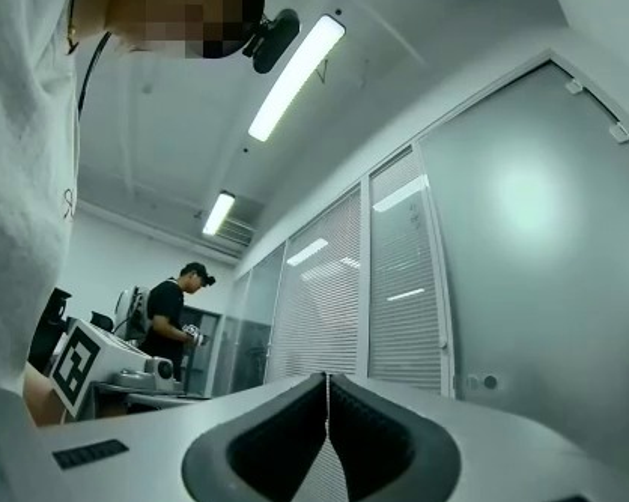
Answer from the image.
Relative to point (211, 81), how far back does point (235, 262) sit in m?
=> 2.36 meters
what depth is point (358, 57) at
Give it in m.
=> 1.81 meters
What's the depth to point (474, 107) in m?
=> 0.92 meters
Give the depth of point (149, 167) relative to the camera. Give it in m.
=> 3.13 meters
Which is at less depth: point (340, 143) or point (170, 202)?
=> point (340, 143)
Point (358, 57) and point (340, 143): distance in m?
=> 0.89 meters
